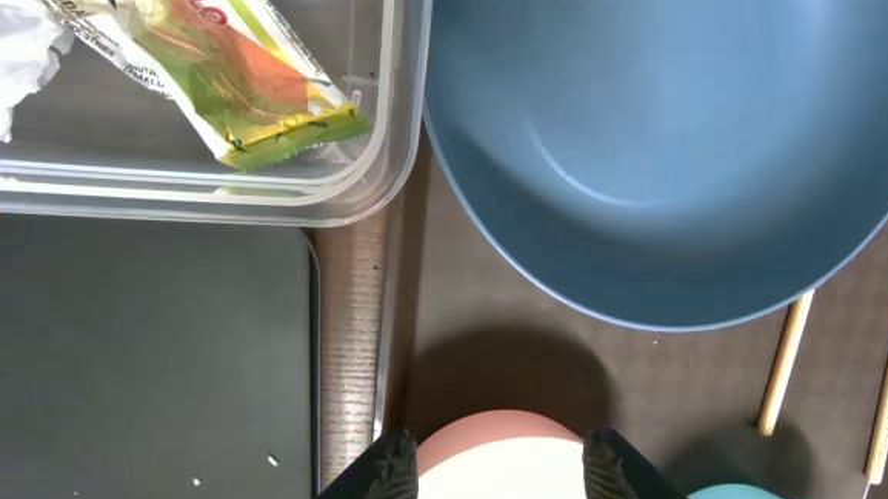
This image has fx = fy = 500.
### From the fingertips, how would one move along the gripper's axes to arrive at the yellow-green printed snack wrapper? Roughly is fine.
Move 9 centimeters left, 7 centimeters up and 10 centimeters forward.

